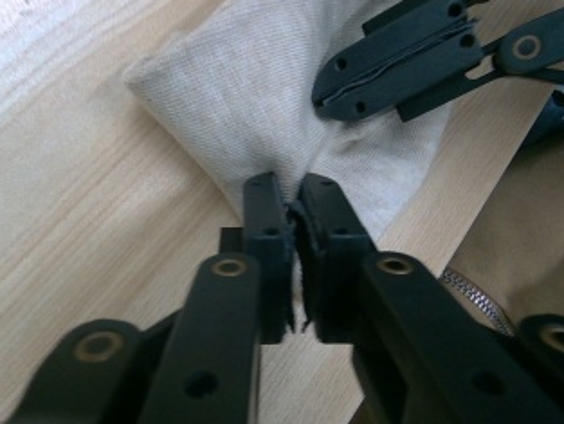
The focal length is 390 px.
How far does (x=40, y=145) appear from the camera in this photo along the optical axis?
0.317 ft

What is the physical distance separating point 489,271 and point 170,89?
0.182 meters

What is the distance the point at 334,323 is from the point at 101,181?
0.071 metres

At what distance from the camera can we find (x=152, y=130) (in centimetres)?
10.9

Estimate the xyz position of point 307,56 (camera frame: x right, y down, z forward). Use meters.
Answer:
(0.006, -0.039, 0.098)

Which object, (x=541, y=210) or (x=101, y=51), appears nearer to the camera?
(x=101, y=51)

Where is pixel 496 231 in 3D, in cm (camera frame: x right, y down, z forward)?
(10.7, 1.0, 20.2)

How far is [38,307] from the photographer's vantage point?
0.095 metres

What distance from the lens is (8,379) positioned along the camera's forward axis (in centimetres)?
9.2

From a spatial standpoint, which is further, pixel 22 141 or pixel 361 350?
pixel 22 141

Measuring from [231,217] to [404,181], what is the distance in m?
0.055

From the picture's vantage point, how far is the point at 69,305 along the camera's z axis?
0.323ft

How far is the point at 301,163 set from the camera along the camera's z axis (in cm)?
9.5

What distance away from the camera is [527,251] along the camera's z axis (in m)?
0.200

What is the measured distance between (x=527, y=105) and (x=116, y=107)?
0.169 metres

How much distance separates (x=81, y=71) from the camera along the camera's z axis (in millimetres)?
101

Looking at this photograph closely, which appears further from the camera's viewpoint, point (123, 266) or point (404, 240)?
point (404, 240)
